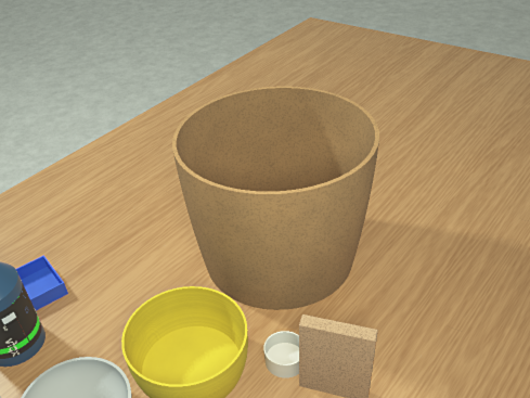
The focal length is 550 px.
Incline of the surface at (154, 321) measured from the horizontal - 81°
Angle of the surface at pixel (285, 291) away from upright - 8°
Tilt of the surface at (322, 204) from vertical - 2°
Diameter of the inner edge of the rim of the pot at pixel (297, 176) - 22.1 centimetres
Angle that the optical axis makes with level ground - 37°
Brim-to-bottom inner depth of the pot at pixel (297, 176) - 18.5 centimetres
